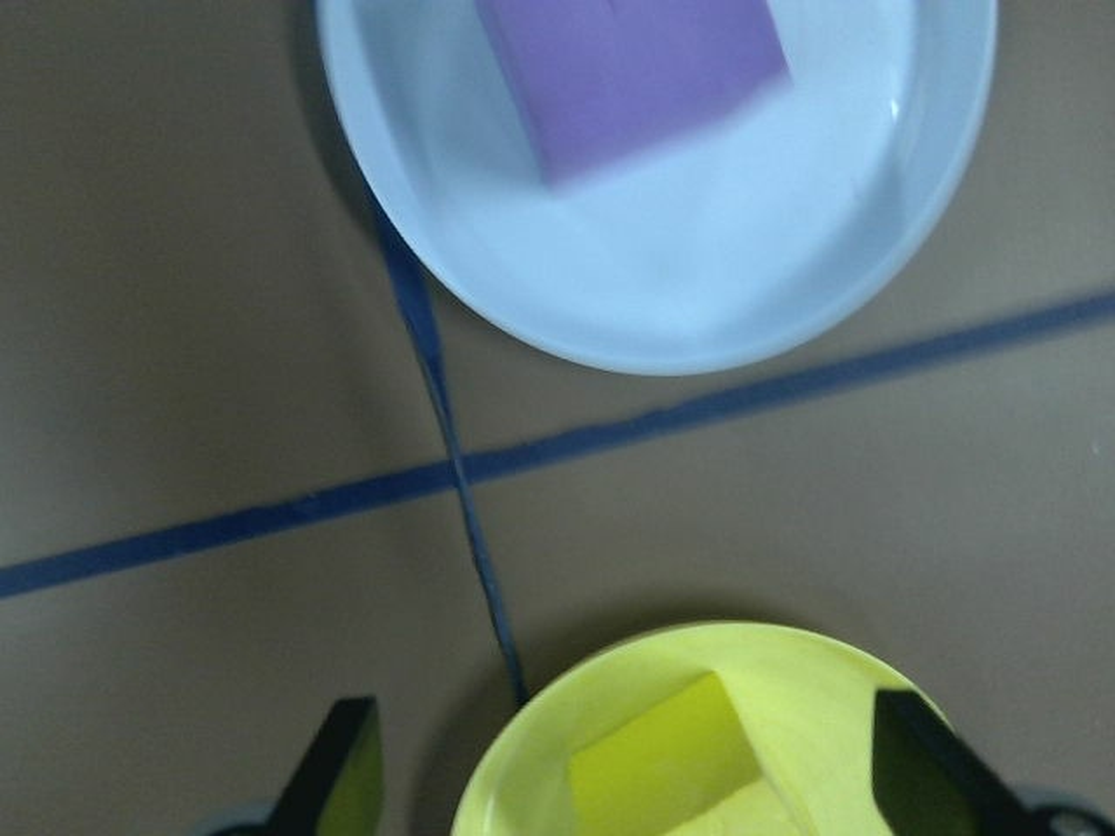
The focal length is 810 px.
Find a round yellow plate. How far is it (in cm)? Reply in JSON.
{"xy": [732, 699], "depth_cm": 28.4}
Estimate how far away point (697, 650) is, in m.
0.28
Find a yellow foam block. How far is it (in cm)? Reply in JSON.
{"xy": [671, 767], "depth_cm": 26.6}
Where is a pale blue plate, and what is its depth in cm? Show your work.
Position in the image: (697, 296)
Endpoints: (373, 187), (955, 187)
Size in pixels = 955 - 373 = 582 px
Real size ≈ 17.8 cm
Distance from the camera = focal length · real size / size in pixels = 810 · 17.8 / 582 = 24.8 cm
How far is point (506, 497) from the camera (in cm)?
27.0
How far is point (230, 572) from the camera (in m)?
0.27
